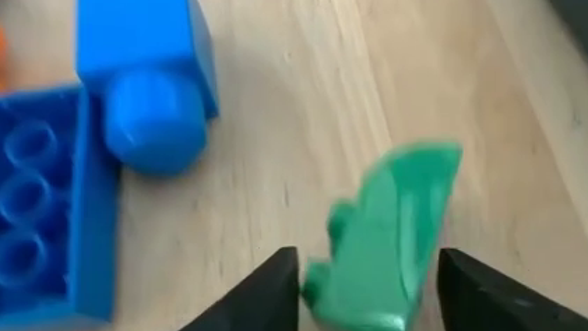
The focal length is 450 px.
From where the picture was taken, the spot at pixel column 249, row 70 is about 16 cm away.
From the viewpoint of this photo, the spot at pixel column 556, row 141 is 13 cm away.
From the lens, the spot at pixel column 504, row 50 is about 15 cm away.
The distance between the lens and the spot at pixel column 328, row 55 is 16 cm.
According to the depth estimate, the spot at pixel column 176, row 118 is 12 cm from the camera.
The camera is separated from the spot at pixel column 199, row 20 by 15 cm.
